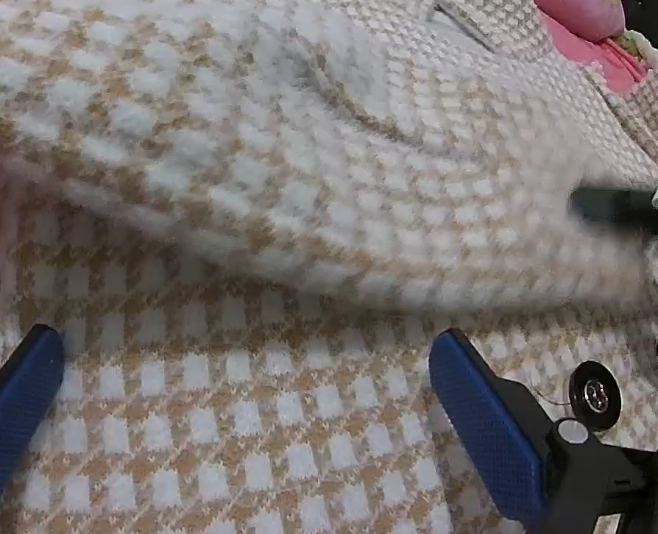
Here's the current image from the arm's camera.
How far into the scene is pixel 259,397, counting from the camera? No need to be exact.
104mm
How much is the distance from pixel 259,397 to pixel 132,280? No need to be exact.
42mm
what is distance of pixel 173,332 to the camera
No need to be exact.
104mm
